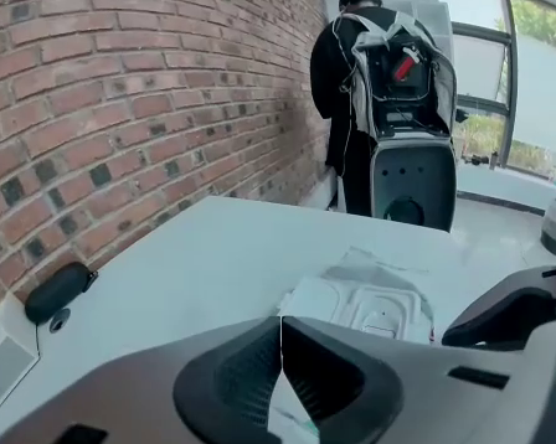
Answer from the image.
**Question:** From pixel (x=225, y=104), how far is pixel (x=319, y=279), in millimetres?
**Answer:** My estimate is 639 mm.

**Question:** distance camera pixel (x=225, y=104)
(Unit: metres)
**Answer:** 0.573 m.

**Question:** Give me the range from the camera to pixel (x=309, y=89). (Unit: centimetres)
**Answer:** 115.1 cm.

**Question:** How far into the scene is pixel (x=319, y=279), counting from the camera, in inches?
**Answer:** Maybe 7.8 in.

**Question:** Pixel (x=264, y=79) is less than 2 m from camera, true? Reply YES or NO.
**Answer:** YES

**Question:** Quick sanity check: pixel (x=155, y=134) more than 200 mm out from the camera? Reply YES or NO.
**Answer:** YES

